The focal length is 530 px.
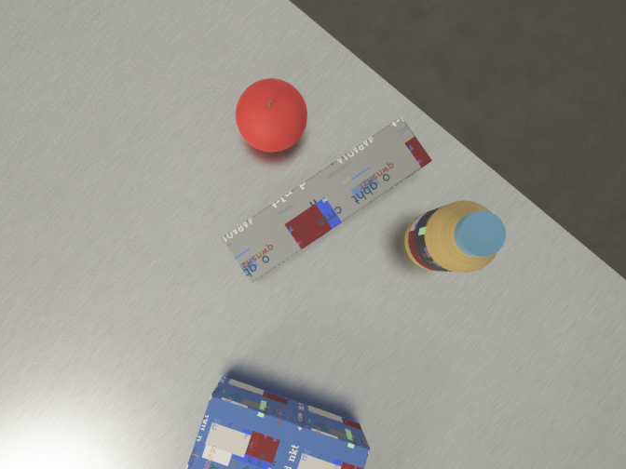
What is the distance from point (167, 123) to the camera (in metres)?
0.464

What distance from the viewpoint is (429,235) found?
0.384 m

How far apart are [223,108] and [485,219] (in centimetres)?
24.7

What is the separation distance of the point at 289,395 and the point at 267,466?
0.076 meters

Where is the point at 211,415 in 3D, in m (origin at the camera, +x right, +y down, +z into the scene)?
(-0.075, 0.134, 0.389)

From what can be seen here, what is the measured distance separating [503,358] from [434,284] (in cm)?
8.7

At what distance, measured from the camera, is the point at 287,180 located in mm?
466

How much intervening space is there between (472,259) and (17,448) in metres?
0.407

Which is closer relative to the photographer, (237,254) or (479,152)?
(237,254)

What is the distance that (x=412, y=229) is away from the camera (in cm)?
44.4

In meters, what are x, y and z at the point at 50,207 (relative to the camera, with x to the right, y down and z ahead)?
(-0.230, -0.024, 0.456)

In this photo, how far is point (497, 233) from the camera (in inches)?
13.80

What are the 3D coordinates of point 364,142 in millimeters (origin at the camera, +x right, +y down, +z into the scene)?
(42, -75, 431)

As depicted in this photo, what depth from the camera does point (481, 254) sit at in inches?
13.76

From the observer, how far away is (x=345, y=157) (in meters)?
0.429

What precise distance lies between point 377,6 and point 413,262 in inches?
37.33

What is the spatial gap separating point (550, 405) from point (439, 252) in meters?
0.196

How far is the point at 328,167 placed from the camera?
42.8 centimetres

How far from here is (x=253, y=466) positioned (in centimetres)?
38.8

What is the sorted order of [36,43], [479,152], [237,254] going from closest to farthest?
[237,254] → [36,43] → [479,152]

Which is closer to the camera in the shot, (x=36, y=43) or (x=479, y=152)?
(x=36, y=43)

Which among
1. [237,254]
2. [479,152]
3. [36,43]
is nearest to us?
[237,254]
